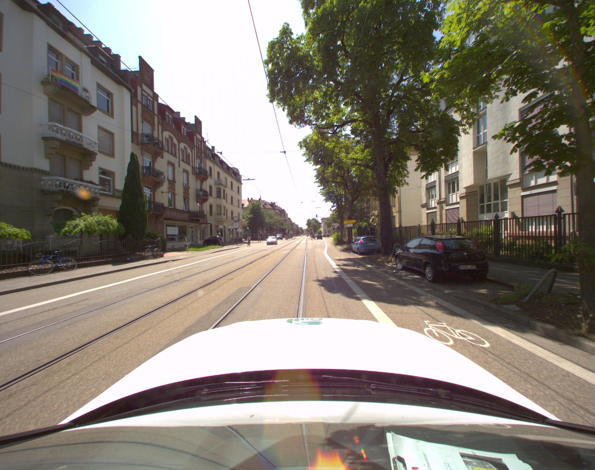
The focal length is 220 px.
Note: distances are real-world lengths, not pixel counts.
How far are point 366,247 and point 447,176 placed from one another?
556 inches

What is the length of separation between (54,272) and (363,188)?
75.2ft

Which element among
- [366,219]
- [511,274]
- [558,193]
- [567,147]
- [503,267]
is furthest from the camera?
[366,219]

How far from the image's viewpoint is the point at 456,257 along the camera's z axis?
22.1 feet

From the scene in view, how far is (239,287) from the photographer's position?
6550 millimetres

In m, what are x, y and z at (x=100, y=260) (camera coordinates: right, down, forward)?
(-10.84, 1.43, 12.00)

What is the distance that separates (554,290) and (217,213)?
43140 mm

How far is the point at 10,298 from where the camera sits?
5.88m

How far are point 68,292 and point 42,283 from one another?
2.28 meters

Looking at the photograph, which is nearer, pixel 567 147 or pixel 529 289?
pixel 567 147

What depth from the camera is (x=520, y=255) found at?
30.6ft

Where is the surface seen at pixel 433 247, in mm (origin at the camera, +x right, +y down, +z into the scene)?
(4252, 458, 7196)

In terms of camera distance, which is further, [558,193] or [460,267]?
[558,193]

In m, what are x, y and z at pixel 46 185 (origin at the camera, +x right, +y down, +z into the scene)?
(-16.51, -3.08, 14.38)

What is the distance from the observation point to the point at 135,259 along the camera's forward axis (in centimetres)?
1448

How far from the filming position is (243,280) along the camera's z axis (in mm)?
7503

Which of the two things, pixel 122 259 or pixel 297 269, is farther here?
pixel 122 259

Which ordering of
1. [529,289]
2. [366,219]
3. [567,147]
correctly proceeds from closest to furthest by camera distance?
1. [567,147]
2. [529,289]
3. [366,219]

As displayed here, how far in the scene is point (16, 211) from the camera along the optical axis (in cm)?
1331

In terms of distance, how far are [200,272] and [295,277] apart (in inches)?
173

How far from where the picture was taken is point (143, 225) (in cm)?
1574

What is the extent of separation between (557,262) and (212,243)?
3300 centimetres

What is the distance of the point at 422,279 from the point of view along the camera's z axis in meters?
7.54
